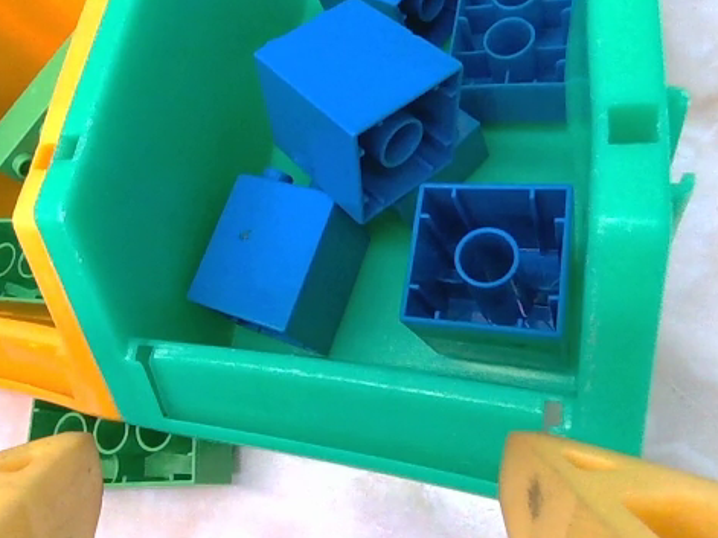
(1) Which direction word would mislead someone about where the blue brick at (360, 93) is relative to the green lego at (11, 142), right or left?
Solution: left
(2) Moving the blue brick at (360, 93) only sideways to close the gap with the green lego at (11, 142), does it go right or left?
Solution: left
